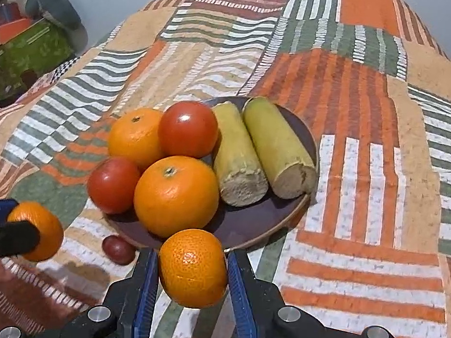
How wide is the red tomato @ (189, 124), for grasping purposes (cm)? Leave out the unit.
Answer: 4.6
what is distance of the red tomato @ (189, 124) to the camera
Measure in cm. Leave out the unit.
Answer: 22.1
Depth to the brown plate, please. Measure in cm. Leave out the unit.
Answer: 21.1
